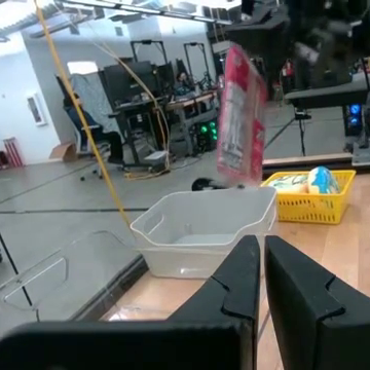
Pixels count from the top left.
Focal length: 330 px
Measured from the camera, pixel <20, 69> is 5.702 metres away.
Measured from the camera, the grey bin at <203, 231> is 0.561 metres away.
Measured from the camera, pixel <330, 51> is 0.382 metres away.
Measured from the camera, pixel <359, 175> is 0.653 metres away.
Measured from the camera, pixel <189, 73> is 5.189 metres away.
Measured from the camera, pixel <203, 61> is 5.265 metres away.
